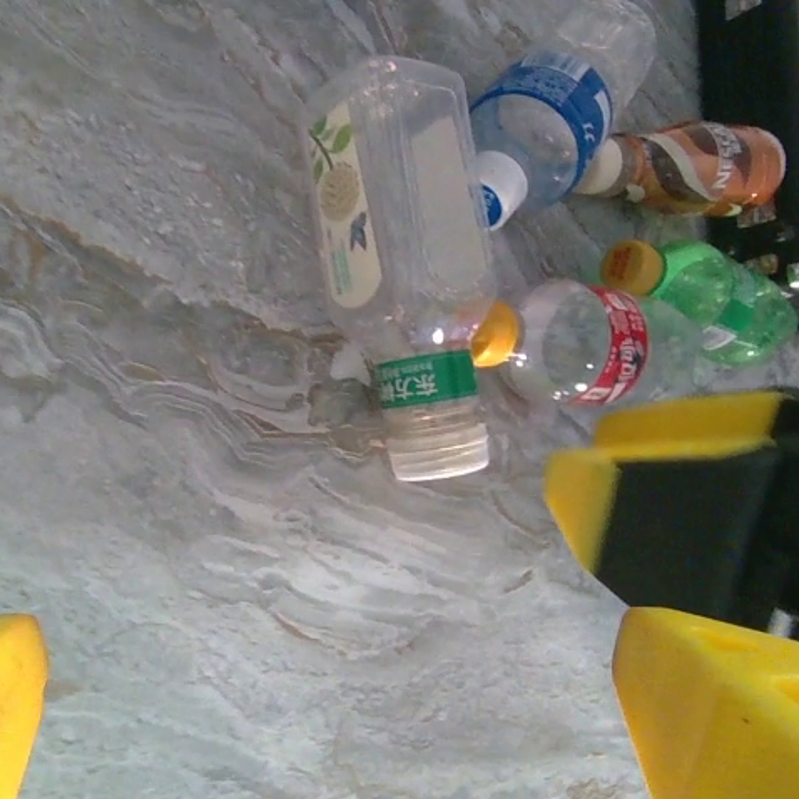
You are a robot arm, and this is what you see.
### Someone named the side of the white-capped bottle seen at column 545, row 117 that the green bottle seen at column 746, row 316 is on and got it wrong. Which side did they name, right or left?
left

### If the robot was trying to centre the barcode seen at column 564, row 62, did its aim overshoot to the left?
yes

### Hit the barcode from its left side, as seen in the image: would it move toward the picture's middle?
no

### If I'm facing the camera, should I look to my right or left of the white-capped bottle seen at column 545, row 117 to find the green bottle seen at column 746, row 316?
left

### If detections are sorted by top-left-origin y in descending order, which comes first, the barcode or the green bottle seen at column 746, row 316?
the green bottle

### If this image loads line by line from the bottom up, which of the barcode or the green bottle seen at column 746, row 316 appears on screen first?
the green bottle

